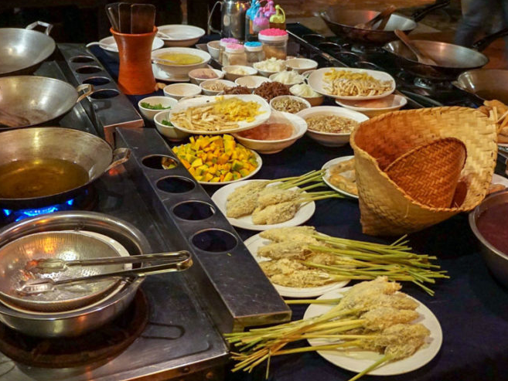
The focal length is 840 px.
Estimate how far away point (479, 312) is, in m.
1.475
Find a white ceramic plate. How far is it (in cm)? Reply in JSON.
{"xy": [370, 357], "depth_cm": 134.5}
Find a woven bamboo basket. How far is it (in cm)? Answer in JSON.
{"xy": [404, 139], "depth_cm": 173.8}
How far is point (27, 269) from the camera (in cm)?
139.8
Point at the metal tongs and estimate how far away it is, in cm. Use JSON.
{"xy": [61, 266], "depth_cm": 138.1}
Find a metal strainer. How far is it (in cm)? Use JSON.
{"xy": [51, 248], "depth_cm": 144.5}
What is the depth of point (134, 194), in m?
1.774
